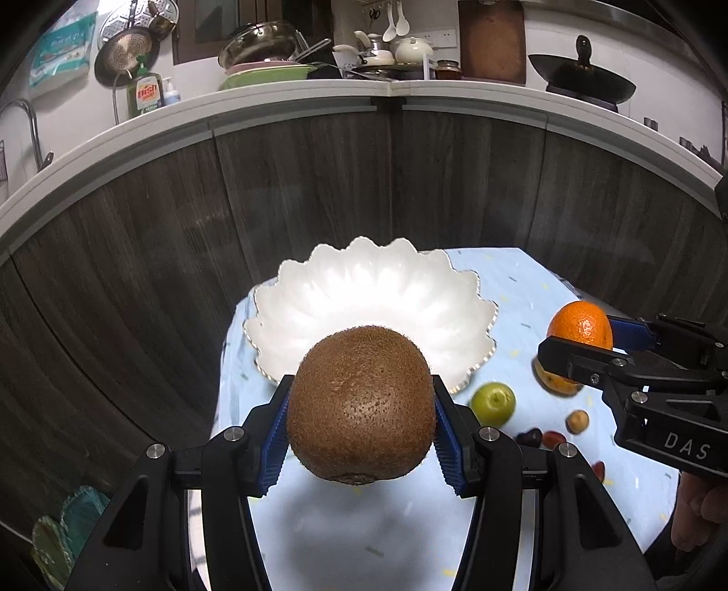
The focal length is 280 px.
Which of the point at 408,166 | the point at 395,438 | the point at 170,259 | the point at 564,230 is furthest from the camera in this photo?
the point at 408,166

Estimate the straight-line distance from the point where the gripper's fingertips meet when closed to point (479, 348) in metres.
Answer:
0.186

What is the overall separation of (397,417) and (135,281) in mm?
464

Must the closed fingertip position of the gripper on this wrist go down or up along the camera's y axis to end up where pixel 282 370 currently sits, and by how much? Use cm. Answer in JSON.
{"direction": "down", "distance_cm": 2.8}

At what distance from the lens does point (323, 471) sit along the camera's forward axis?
84 mm

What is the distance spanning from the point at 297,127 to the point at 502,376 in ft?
1.734

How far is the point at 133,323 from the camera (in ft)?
1.192

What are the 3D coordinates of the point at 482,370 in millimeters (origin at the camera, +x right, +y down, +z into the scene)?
(146, 73, 306)

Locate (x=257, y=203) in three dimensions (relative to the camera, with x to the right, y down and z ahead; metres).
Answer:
(-0.188, -0.193, 0.460)

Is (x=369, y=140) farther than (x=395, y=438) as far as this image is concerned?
Yes

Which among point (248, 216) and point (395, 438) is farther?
point (248, 216)

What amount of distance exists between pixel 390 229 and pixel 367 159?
0.766ft

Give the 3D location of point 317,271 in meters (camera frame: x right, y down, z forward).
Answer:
(-0.062, -0.055, 0.398)

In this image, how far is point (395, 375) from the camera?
89 mm

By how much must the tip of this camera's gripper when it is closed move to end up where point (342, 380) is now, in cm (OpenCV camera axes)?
(-0.5, -1.2, -4.4)

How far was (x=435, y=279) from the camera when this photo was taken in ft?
1.259

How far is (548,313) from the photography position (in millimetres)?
363

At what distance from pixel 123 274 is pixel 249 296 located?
225 mm

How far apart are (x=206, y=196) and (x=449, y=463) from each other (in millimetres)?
477

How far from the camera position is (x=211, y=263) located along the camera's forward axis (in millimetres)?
444

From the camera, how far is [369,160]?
1.988 feet

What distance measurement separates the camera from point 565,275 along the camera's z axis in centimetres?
48.4

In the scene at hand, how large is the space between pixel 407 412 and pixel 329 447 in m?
0.027

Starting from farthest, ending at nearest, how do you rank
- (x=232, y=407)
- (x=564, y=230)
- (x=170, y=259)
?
(x=564, y=230) > (x=170, y=259) > (x=232, y=407)

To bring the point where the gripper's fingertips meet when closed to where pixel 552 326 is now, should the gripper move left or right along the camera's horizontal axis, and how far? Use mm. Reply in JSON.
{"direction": "right", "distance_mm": 103}

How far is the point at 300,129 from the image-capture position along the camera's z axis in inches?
17.52
